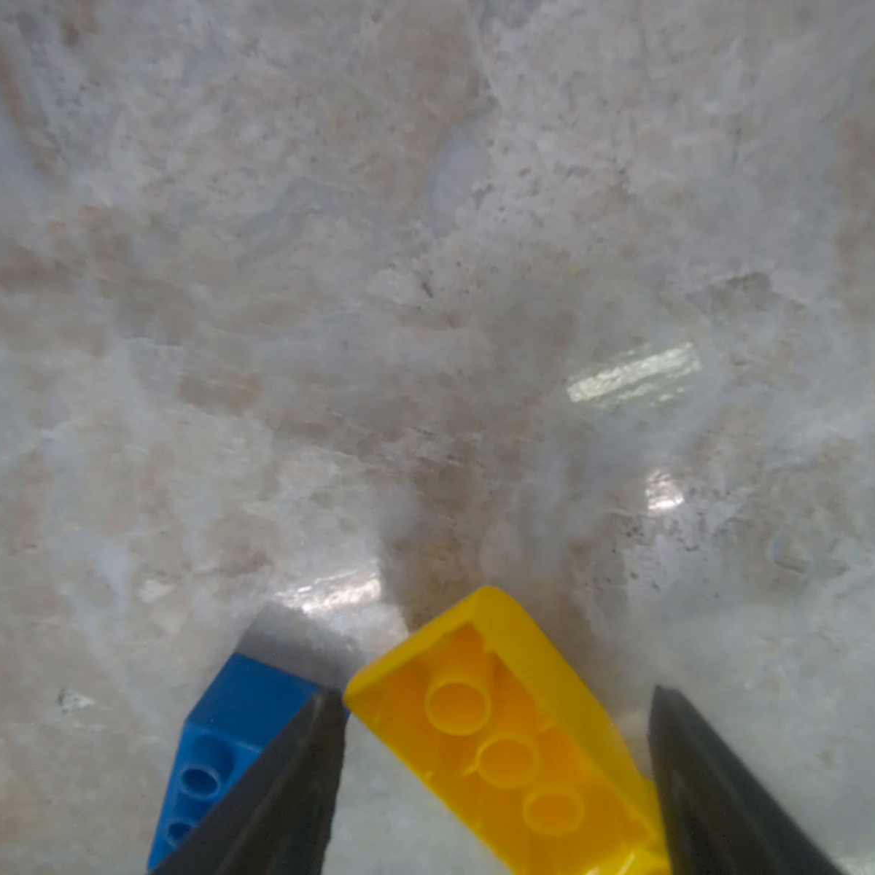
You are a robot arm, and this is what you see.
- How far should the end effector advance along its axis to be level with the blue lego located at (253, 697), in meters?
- Still 0.014 m.
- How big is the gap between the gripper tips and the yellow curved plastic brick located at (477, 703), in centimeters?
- The yellow curved plastic brick located at (477, 703) is 0.4 cm away.
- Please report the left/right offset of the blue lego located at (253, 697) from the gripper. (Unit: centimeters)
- Roughly 5.5 cm to the left.
